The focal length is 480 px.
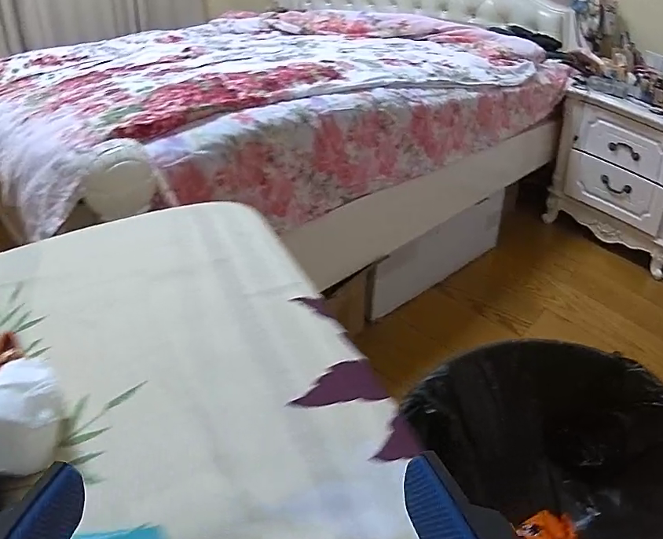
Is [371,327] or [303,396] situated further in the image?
[371,327]

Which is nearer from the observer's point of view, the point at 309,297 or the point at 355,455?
the point at 355,455

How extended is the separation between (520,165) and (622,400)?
4.215ft

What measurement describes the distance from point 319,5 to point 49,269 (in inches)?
106.38

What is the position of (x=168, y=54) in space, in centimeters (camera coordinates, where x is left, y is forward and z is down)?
(42.9, 122.1, -62.6)

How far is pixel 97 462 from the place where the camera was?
0.559ft

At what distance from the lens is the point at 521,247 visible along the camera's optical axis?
1.615 m

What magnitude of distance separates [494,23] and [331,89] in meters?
1.538

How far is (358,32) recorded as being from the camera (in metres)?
1.649

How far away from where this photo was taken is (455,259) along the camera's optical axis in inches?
56.15

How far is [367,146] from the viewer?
0.865 m

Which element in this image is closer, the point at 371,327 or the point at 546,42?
the point at 371,327

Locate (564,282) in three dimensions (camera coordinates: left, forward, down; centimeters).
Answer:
(-76.8, 145.4, 1.8)

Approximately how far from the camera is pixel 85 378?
0.691 ft

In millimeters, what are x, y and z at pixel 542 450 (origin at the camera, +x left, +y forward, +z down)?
(-186, 363, 144)

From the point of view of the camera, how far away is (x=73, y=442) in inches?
6.99

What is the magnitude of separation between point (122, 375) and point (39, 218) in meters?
0.453

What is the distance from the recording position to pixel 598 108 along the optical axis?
145.1 cm

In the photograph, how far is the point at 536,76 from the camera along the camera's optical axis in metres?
1.371

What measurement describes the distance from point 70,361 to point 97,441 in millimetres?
61

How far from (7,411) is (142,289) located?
14.2 cm

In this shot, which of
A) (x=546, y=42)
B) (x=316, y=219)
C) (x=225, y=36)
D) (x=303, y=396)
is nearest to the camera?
(x=303, y=396)

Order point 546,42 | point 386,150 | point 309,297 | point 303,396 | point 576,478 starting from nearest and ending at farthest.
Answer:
point 303,396
point 309,297
point 576,478
point 386,150
point 546,42
